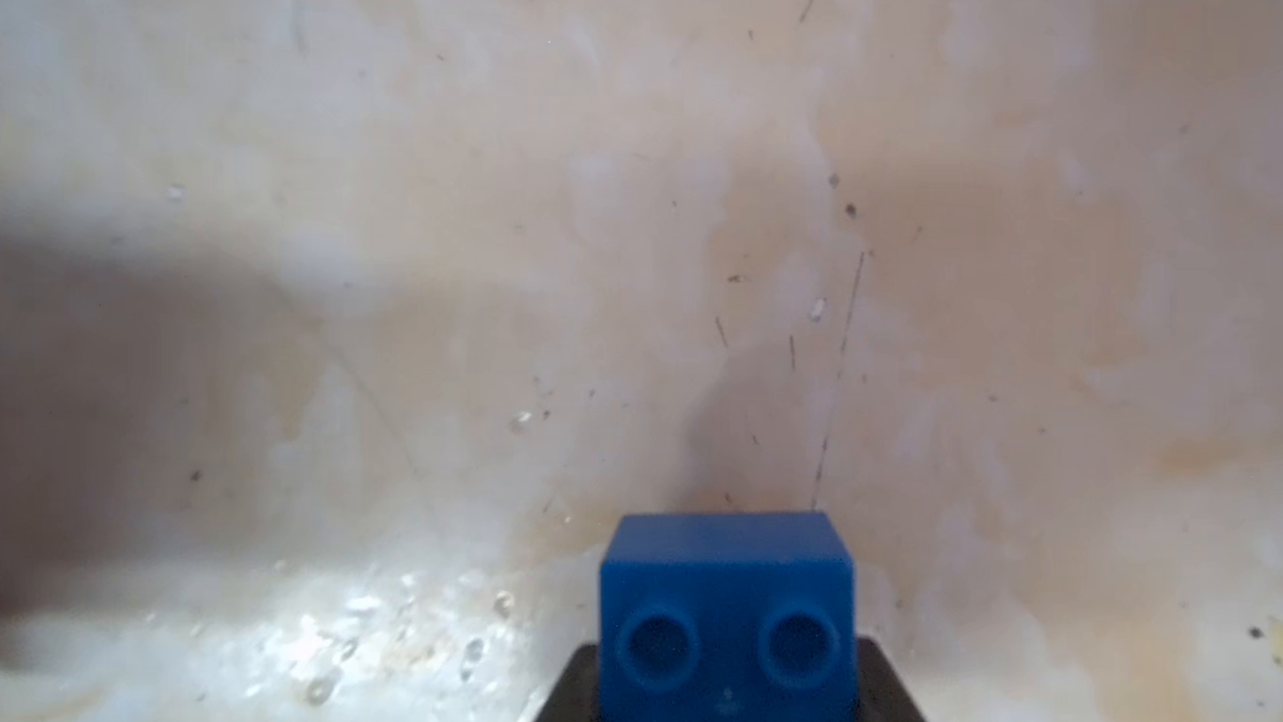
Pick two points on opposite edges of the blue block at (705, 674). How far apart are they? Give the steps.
Physical size ≈ 3.3 cm
Endpoints: (599, 674), (856, 674)
Size in the image = 856 - 599 = 257 px
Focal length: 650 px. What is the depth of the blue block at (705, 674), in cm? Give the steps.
Depth = focal length · physical size / size in the image = 650 · 3.3 / 257 = 8.3 cm
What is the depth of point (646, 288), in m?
0.114
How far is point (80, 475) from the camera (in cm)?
10.9
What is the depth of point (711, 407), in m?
0.117
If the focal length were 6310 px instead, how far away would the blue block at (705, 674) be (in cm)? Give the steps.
Depth = focal length · physical size / size in the image = 6310 · 3.3 / 257 = 81.0 cm
